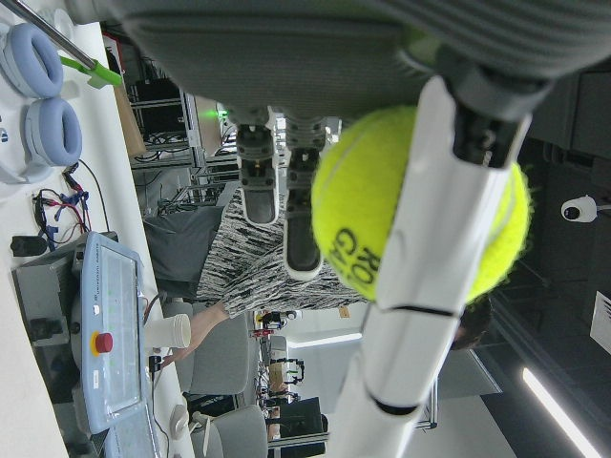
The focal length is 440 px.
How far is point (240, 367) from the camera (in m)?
2.064
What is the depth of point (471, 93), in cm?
7.1
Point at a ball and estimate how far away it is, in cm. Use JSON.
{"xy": [357, 185], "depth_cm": 9.5}
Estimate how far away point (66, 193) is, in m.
0.823
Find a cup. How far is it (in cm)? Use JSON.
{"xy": [170, 331], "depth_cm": 105.6}
